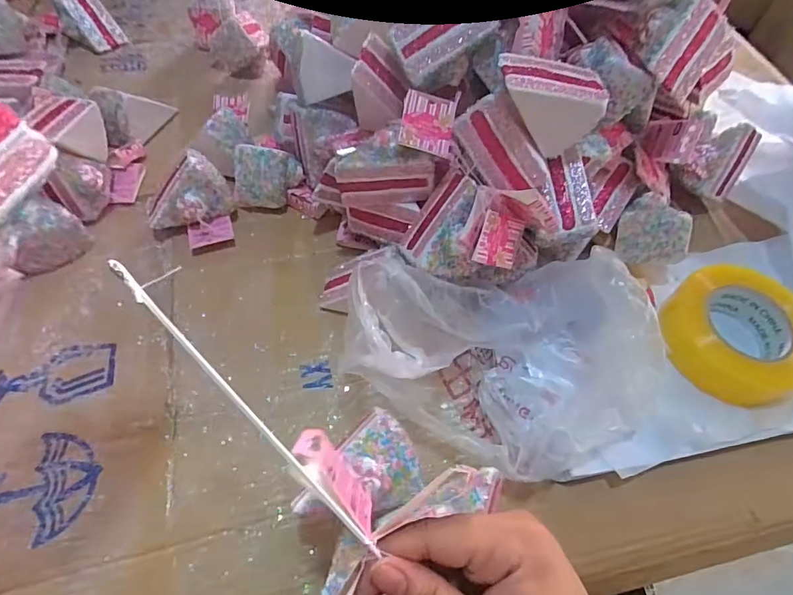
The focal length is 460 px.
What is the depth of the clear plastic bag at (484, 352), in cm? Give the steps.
Opposite edges: (342, 364), (665, 364)
True size ~ 26.9 cm
Size in the image = 665 - 342 = 323 px
Distance from the camera = focal length * true size / size in the image = 460 * 26.9 / 323 = 38.3 cm
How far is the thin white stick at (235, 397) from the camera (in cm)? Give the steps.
Opposite edges: (108, 260), (379, 556)
True size ~ 18.1 cm
Size in the image = sqrt((379 - 108)**2 + (556 - 260)**2) = 401 px
Distance from the camera = focal length * true size / size in the image = 460 * 18.1 / 401 = 20.8 cm
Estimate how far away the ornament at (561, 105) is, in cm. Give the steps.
Opposite edges: (507, 52), (560, 155)
True size ~ 9.8 cm
Size in the image = sqrt((560 - 507)**2 + (155 - 52)**2) = 116 px
Distance from the camera = focal length * true size / size in the image = 460 * 9.8 / 116 = 38.9 cm
